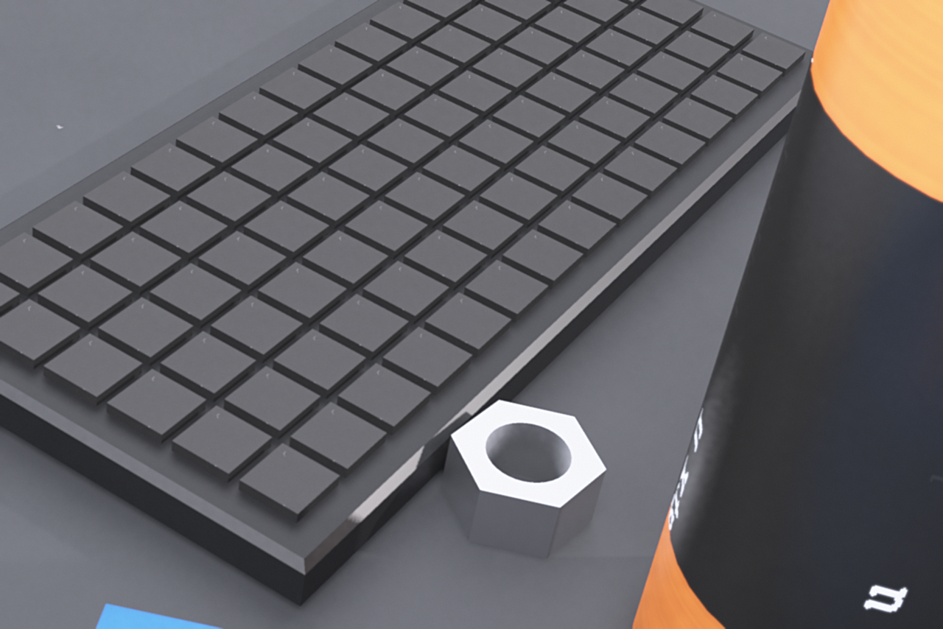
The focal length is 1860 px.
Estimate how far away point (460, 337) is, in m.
0.463
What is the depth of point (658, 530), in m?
0.445
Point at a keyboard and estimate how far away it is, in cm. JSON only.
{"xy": [368, 257], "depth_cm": 48.3}
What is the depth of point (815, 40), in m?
0.651
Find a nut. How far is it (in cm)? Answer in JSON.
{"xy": [532, 456], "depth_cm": 44.8}
